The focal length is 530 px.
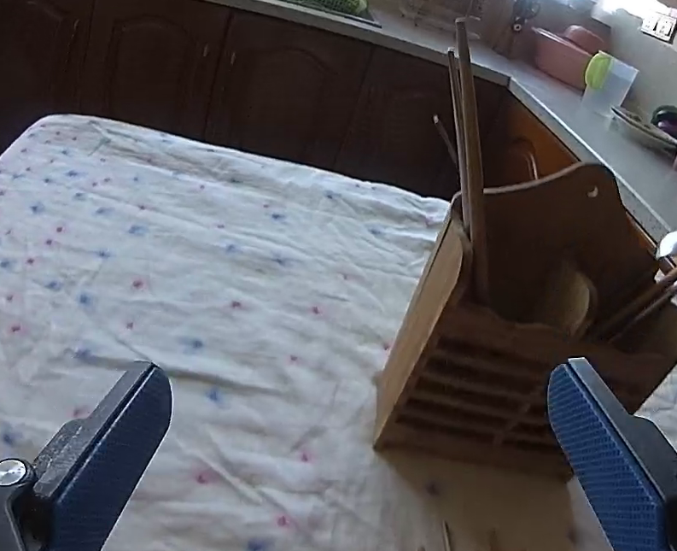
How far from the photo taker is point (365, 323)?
15.36 inches

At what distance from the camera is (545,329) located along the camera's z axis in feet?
0.793

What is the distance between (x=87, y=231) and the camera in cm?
37.3

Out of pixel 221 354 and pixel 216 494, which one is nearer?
pixel 216 494

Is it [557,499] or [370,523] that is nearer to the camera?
[370,523]

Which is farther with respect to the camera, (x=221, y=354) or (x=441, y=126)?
(x=441, y=126)

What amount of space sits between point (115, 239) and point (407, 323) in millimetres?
229

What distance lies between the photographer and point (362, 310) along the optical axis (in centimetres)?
40.1

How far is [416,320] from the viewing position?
286 mm

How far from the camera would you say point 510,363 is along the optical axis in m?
0.256

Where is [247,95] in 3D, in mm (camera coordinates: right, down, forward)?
(-228, -440, 1235)

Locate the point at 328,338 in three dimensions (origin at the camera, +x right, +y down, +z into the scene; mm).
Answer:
(-7, 44, 366)

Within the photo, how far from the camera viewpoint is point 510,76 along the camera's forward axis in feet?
4.063

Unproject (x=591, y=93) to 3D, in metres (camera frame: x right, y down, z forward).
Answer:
(0.677, -0.474, 1.233)

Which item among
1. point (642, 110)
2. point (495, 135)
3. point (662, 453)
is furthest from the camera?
point (642, 110)

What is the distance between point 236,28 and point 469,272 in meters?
1.111

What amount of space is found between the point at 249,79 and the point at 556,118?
0.722 m

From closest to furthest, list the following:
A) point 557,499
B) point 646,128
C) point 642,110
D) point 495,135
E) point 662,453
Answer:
point 662,453 → point 557,499 → point 646,128 → point 495,135 → point 642,110

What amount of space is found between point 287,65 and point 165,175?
836 millimetres

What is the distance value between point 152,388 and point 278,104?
1.240m

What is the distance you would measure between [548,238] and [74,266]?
0.310m

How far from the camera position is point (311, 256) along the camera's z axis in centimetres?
43.8

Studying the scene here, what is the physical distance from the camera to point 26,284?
12.21 inches
